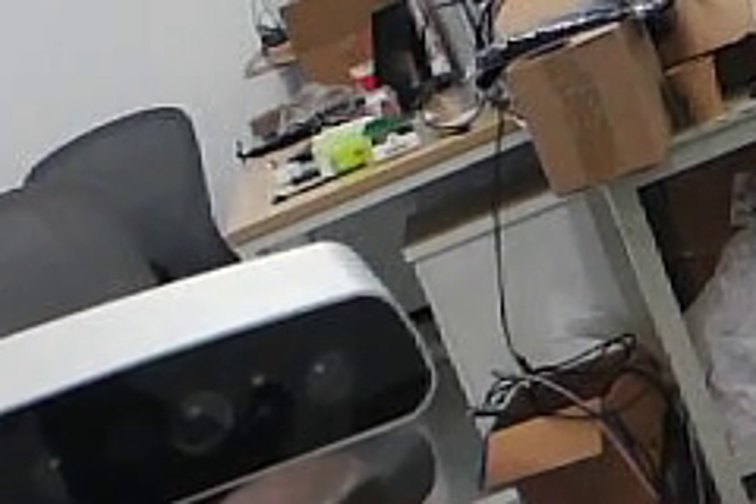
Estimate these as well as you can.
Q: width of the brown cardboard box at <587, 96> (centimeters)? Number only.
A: 18.3
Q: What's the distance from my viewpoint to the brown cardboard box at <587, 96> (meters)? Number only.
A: 2.114
